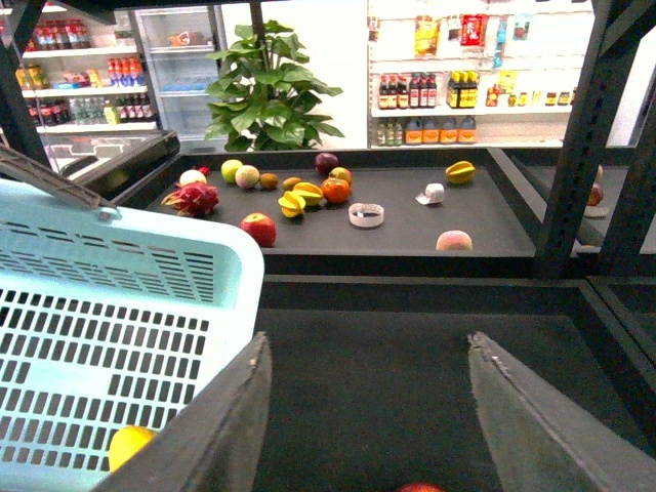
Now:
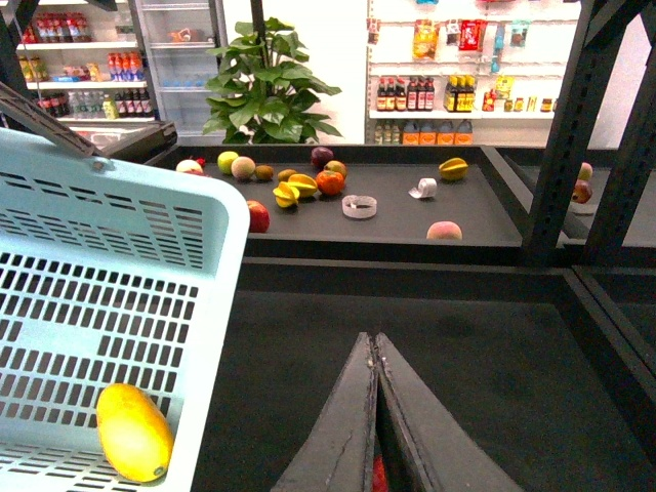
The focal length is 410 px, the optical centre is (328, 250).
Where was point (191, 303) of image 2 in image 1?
[202, 338]
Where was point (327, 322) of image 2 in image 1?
[339, 341]
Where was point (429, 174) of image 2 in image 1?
[436, 179]
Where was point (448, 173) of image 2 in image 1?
[455, 177]
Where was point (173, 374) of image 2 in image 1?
[185, 412]
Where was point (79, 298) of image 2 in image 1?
[87, 336]
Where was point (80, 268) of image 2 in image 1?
[87, 304]
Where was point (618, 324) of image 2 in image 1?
[638, 340]
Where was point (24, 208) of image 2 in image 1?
[28, 251]
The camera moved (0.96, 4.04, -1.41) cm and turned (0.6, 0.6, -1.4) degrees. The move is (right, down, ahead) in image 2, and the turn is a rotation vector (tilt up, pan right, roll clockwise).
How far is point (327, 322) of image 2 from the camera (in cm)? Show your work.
Match in image 1: (339, 341)
Lens distortion: small
With the camera's turn undone = (339, 341) rotated by (-0.6, -0.6, 1.4) degrees = (332, 346)
Parallax in y = 346 - 322 = 24 px
Pixels from centre = 346 - 250 = 96 px
Depth = (focal length × move down - pixels from centre × move ahead) / parallax = (410 × 4.04 - 96 × (-1.41)) / 24 = (1656.4 - (-135.36)) / 24 = 1791.76 / 24 = 74.7 cm
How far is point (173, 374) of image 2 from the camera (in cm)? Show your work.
Match in image 1: (185, 412)
Lens distortion: small
With the camera's turn undone = (185, 412) rotated by (-0.6, -0.6, 1.4) degrees = (176, 414)
Parallax in y = 414 - 374 = 40 px
Pixels from centre = 414 - 250 = 164 px
Depth = (focal length × move down - pixels from centre × move ahead) / parallax = (410 × 4.04 - 164 × (-1.41)) / 40 = (1656.4 - (-231.24)) / 40 = 1887.64 / 40 = 47.2 cm
